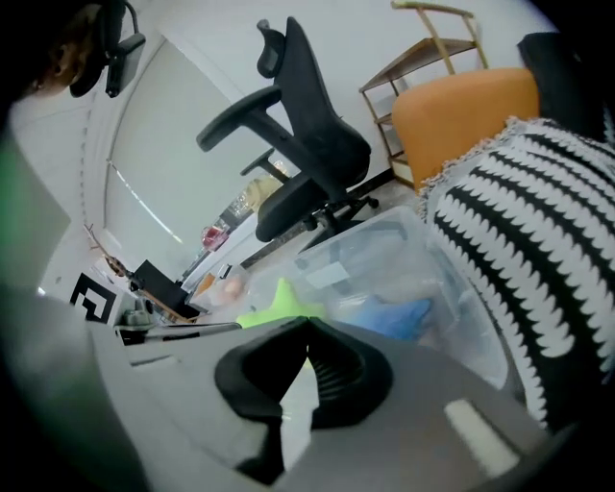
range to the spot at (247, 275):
1.28 metres
